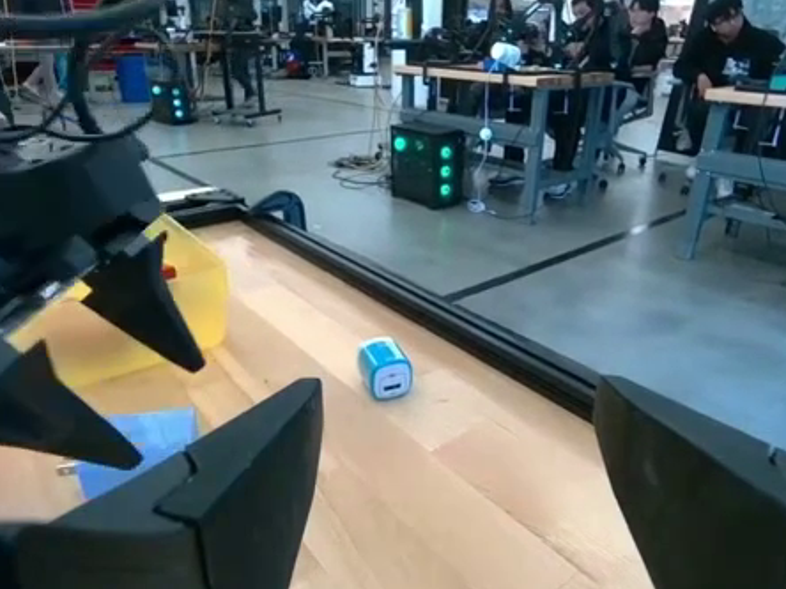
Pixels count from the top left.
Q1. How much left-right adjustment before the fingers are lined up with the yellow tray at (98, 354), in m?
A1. 0.230 m to the left.

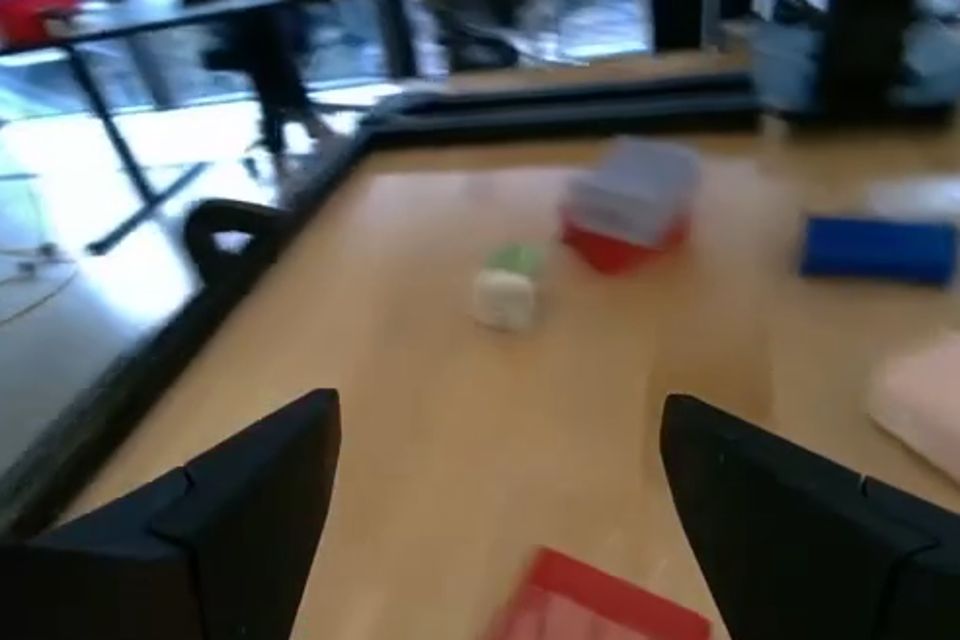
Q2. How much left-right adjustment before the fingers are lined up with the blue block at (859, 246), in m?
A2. 0.186 m to the right.

